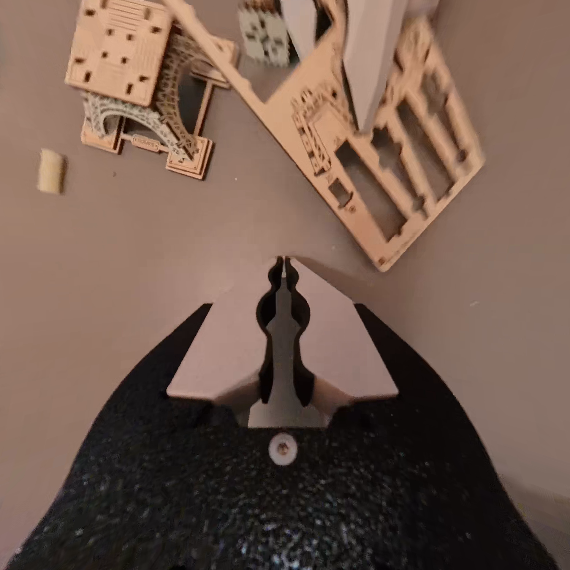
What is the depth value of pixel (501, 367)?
Looks like 15.6 cm.
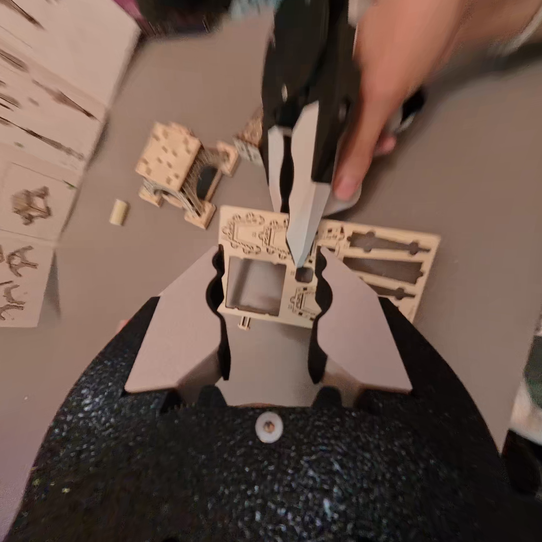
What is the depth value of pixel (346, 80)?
Looks like 11.5 cm.
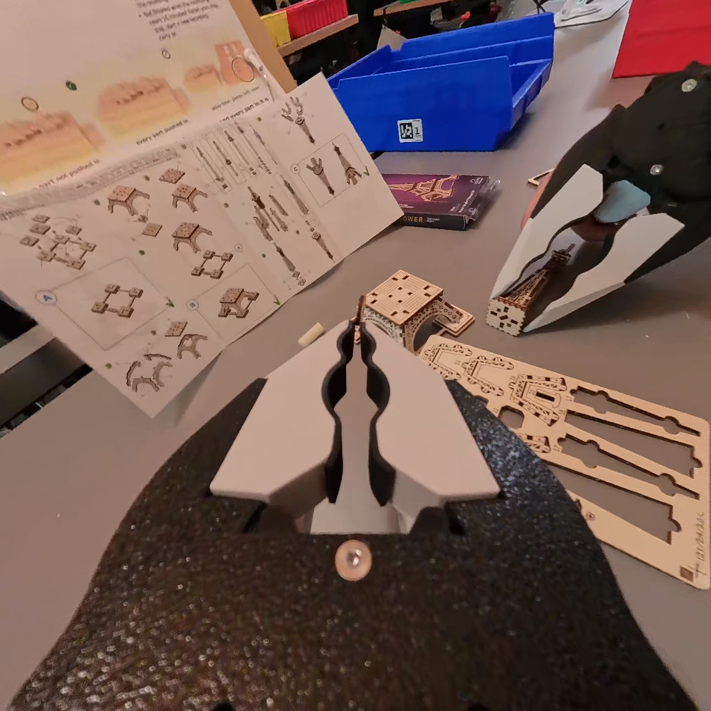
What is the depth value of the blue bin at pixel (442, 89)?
Looks like 40.1 cm.
